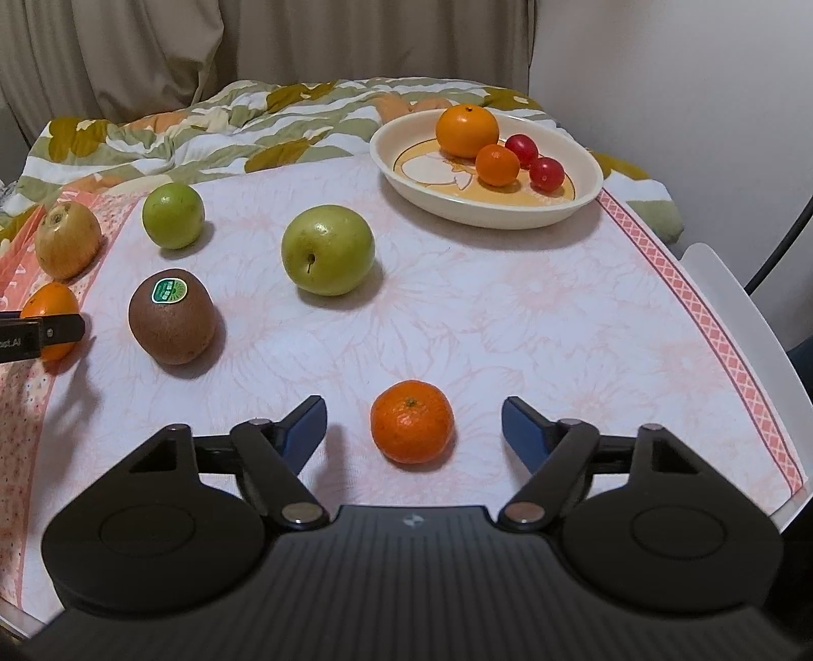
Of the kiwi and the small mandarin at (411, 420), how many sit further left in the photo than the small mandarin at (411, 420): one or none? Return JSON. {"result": "one"}
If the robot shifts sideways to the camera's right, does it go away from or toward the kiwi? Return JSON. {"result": "away from"}
